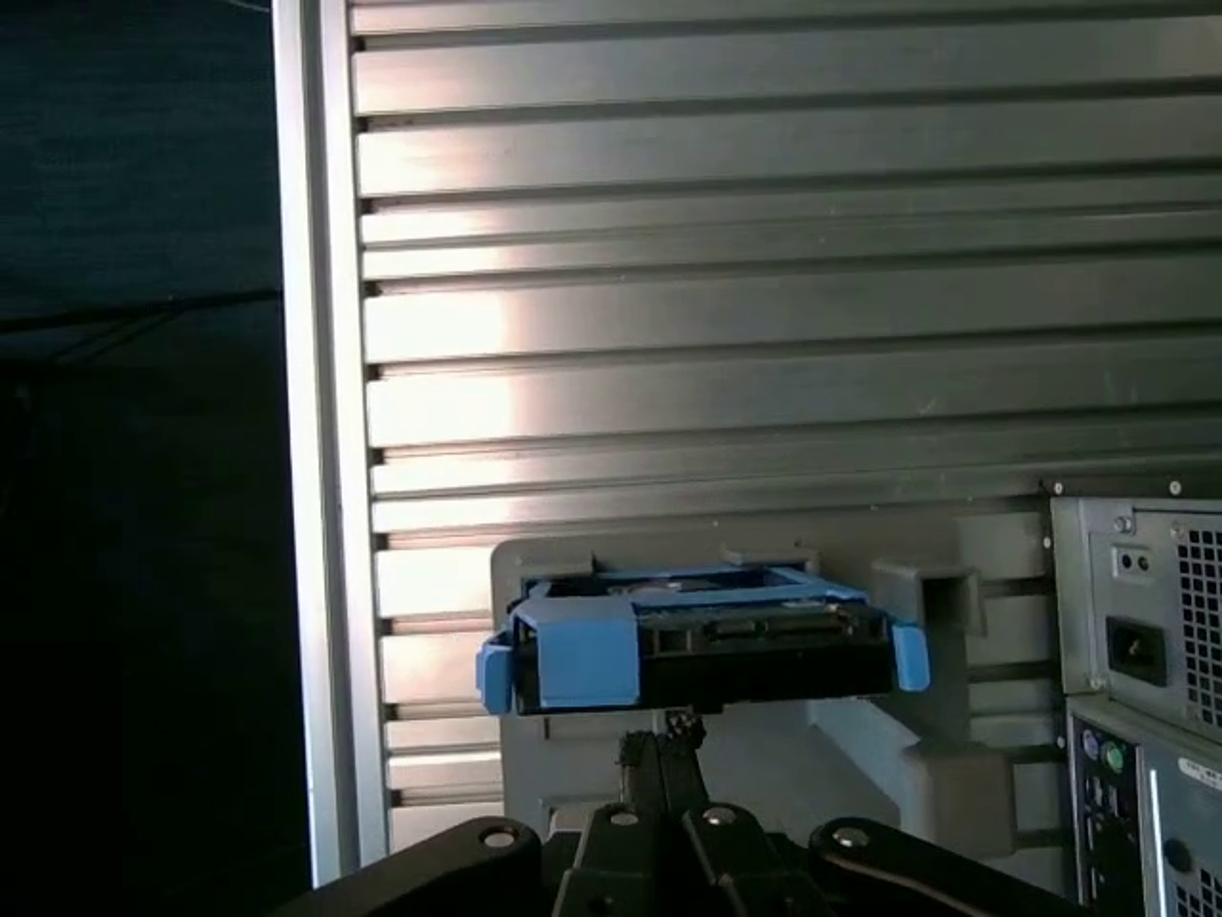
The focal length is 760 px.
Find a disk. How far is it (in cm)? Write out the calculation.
Position in the image: (697, 640)
Opposite edges: (480, 648), (923, 629)
Apparent size = √((923 - 480)² + (648 - 629)²) = 443 px
Actual size ≈ 11.2 cm
Distance = focal length · actual size / apparent size = 760 · 11.2 / 443 = 19.2 cm
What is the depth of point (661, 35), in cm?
35.9
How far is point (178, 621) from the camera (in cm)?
112.3
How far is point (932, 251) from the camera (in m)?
0.359
